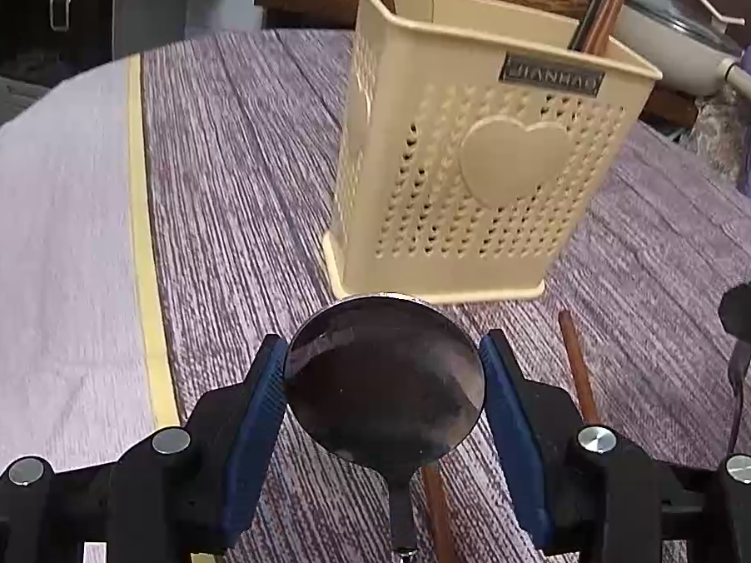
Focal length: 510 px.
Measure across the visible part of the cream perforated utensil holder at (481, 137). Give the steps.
Real span ≈ 16.6 cm
Edges: (470, 300), (514, 5)
Apparent span = √((514 − 470)² + (300 − 5)²) = 298 px
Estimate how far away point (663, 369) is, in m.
0.27
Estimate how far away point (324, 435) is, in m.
0.11
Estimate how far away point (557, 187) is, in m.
0.25
